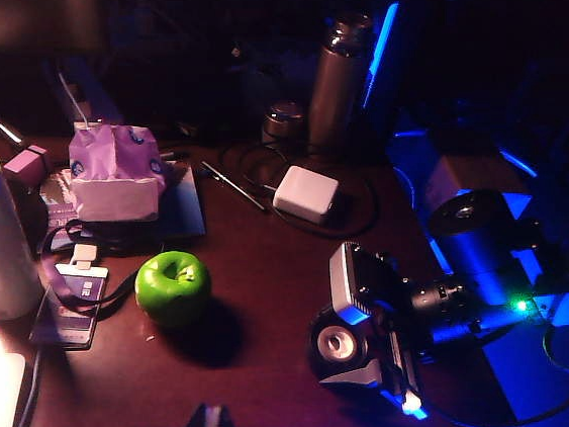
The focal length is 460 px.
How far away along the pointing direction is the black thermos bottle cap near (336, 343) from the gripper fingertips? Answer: 29.1 cm forward.
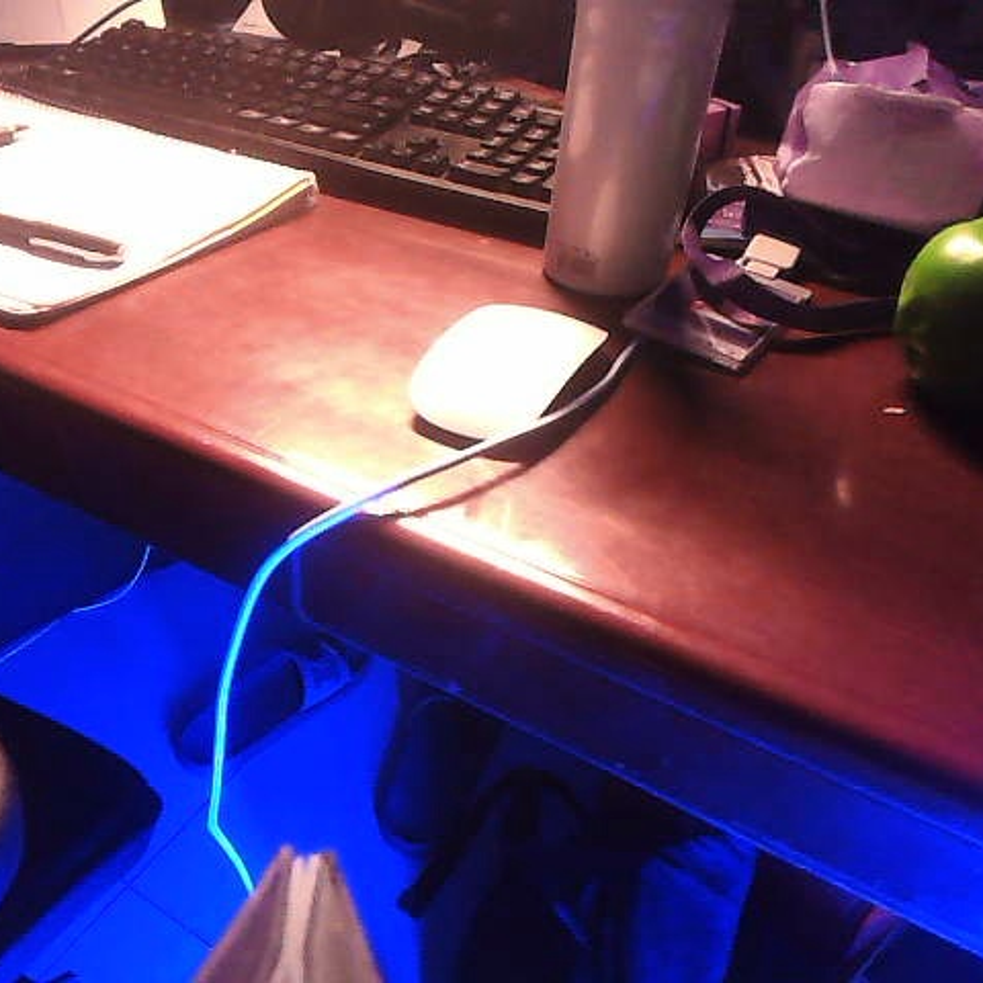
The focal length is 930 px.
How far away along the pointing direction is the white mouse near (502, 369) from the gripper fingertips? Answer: 29.3 cm forward.
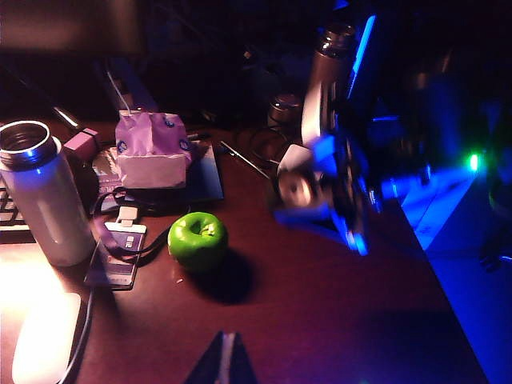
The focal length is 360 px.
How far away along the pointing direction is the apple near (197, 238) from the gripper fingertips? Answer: 31.7 cm forward.
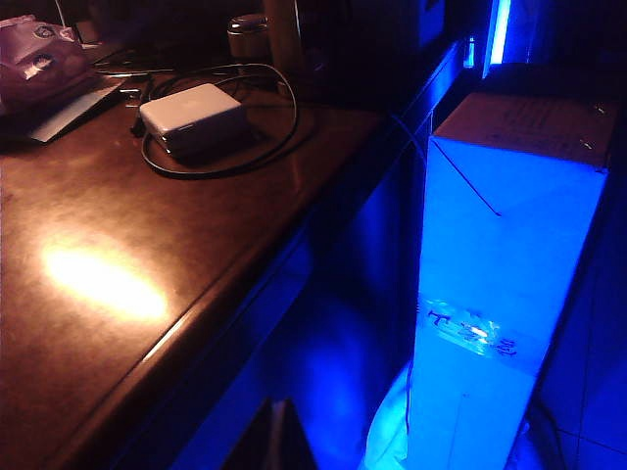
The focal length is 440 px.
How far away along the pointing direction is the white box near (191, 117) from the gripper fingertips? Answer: 33.2 cm forward.
